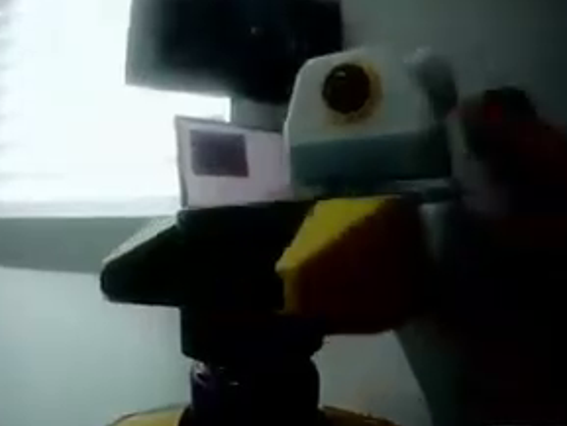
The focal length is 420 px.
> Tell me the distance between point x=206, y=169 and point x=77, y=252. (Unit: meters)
0.704
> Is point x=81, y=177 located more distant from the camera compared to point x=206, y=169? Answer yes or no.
Yes
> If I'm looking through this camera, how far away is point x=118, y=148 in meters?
1.368
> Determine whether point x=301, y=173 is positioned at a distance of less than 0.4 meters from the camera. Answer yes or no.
Yes
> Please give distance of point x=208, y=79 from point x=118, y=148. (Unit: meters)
0.587
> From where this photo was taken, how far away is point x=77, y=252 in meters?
1.360
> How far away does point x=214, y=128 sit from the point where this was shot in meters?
1.040
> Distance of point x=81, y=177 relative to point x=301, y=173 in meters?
1.400
